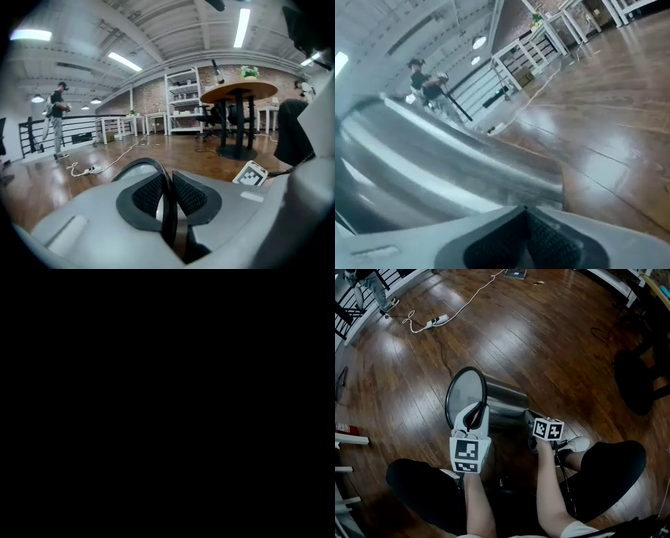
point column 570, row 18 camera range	1818 millimeters.
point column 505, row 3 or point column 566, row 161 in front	Point column 566, row 161.
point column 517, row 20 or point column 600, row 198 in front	Point column 600, row 198.
